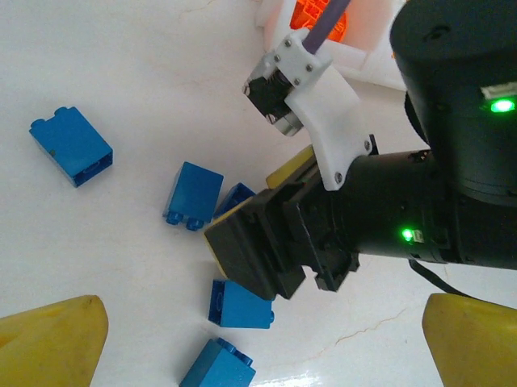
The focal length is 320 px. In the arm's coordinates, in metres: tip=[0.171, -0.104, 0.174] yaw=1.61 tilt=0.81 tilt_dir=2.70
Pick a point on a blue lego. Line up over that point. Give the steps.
Blue lego: at (240, 304)
Where the gripper would land: (168, 290)
Offset right in the picture ≈ 0.046 m
Offset up in the picture ≈ -0.010 m
Picture right, in the arm's axes = (cos(yaw), sin(yaw)) = (cos(1.61), sin(1.61)) = (-0.039, 0.999)
Picture up, in the arm's axes = (-sin(yaw), cos(yaw)) = (-0.999, -0.039)
Move = offset right * picture right + offset up * picture up = 0.046 * (-0.039, 0.999) + (-0.010) * (-0.999, -0.039) = (0.008, 0.046) m
New position = tip + move = (0.171, -0.104) + (0.008, 0.046) = (0.179, -0.058) m
Length of the move = sqrt(0.008^2 + 0.046^2) = 0.047 m
Already lined up (within 0.02 m)? 0.047 >= 0.02, so no
